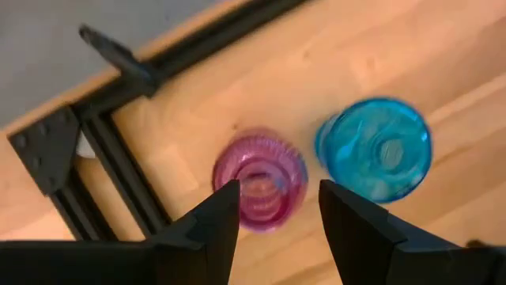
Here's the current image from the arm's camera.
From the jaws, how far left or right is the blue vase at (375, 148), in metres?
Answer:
Looks like 0.061 m to the right.
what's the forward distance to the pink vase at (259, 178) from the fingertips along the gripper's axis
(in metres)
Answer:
Estimated 0.025 m.
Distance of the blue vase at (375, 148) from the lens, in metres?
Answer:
Maybe 0.151 m.
